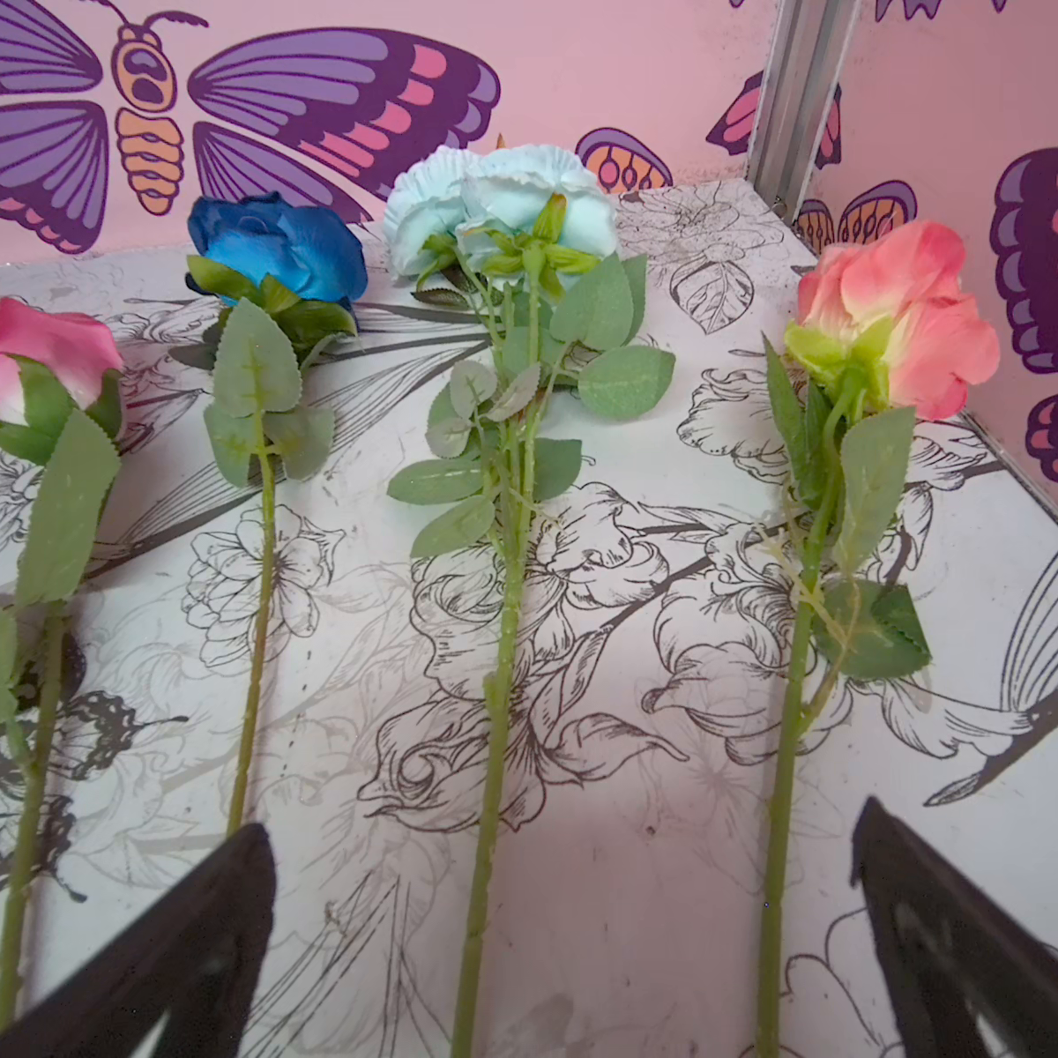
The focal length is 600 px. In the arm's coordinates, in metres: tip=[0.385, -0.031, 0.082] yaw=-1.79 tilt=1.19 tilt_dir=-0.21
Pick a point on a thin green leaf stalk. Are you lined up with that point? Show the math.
Thin green leaf stalk: at (7, 989)
Spot straight below the gripper: (563, 936)
Error right in the image: about -0.130 m
Error up in the image: about -0.010 m
Image right, in the arm's axes = (cos(yaw), sin(yaw)) = (cos(-1.79), sin(-1.79)) = (-0.217, -0.976)
Image up, in the arm's axes = (-sin(yaw), cos(yaw)) = (0.976, -0.217)
Move = error right * image right + error up * image up = -0.130 * (-0.217, -0.976) + (-0.010) * (0.976, -0.217) = (0.018, 0.129) m
Target = tip + move = (0.385, -0.031) + (0.018, 0.129) = (0.403, 0.098) m
Length of the move = sqrt(0.018^2 + 0.129^2) = 0.130 m
Lined up (within 0.02 m)? 0.130 >= 0.02, so no
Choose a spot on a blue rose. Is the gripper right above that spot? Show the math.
Blue rose: at (265, 236)
Spot straight below the gripper: (563, 936)
Error right in the image: about -0.122 m
Error up in the image: about 0.221 m
Image right, in the arm's axes = (cos(yaw), sin(yaw)) = (cos(-1.79), sin(-1.79)) = (-0.217, -0.976)
Image up, in the arm's axes = (-sin(yaw), cos(yaw)) = (0.976, -0.217)
Move = error right * image right + error up * image up = -0.122 * (-0.217, -0.976) + 0.221 * (0.976, -0.217) = (0.242, 0.071) m
Target = tip + move = (0.385, -0.031) + (0.242, 0.071) = (0.627, 0.040) m
Length of the move = sqrt(0.242^2 + 0.071^2) = 0.252 m
Lined up (within 0.02 m)? 0.252 >= 0.02, so no
